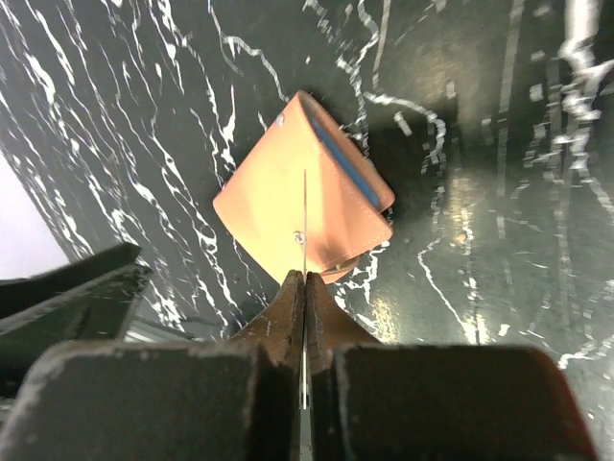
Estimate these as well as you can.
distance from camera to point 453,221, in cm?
17.5 centimetres
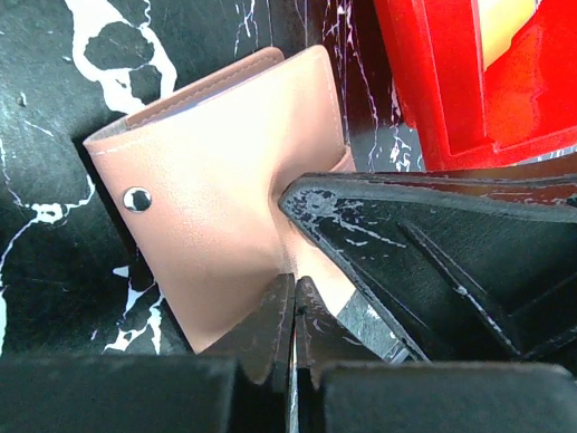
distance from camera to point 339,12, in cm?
16.4 centimetres
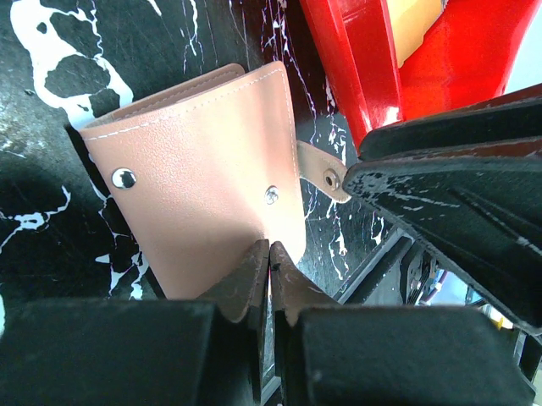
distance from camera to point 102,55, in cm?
9.8 centimetres
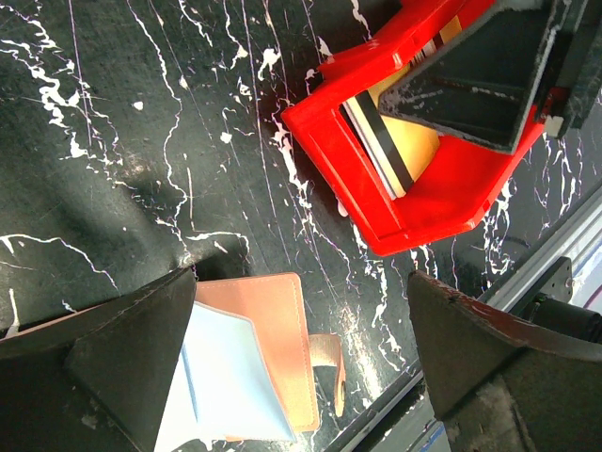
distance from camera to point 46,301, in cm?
17.7 centimetres
